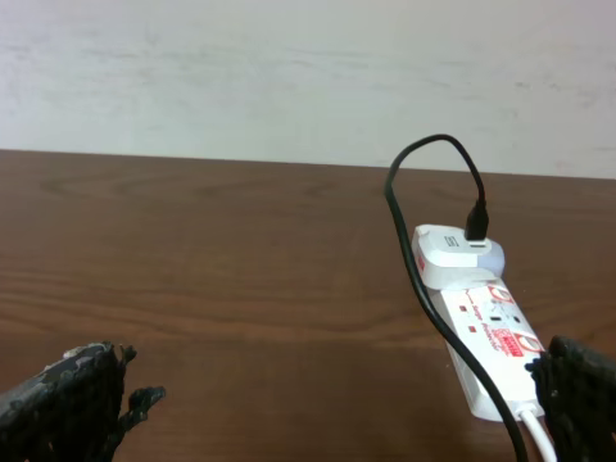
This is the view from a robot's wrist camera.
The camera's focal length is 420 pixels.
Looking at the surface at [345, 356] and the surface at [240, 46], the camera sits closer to the surface at [345, 356].
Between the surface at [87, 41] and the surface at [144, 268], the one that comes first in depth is the surface at [144, 268].
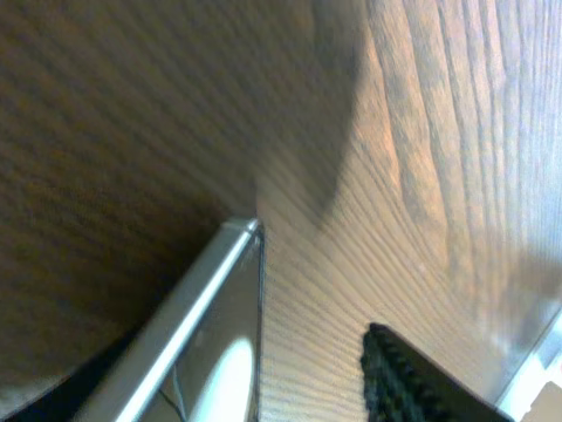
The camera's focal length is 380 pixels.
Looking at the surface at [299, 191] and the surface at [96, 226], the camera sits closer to the surface at [96, 226].
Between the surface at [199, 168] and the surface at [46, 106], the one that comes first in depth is the surface at [46, 106].
